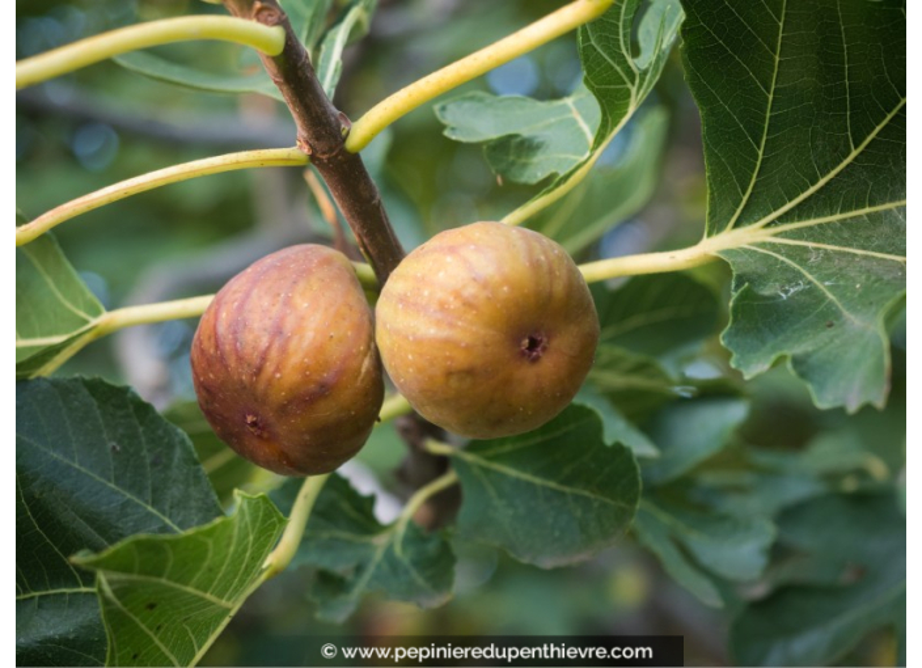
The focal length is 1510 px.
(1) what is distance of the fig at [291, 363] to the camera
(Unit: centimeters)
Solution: 30.6 cm.
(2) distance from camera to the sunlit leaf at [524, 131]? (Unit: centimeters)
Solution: 37.2 cm.
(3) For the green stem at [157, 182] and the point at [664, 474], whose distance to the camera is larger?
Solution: The point at [664, 474].
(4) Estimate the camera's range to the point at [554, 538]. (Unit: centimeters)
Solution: 37.8 cm.
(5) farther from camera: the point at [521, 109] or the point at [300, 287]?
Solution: The point at [521, 109].
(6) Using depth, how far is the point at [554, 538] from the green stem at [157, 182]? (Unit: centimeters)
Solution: 14.0 cm.
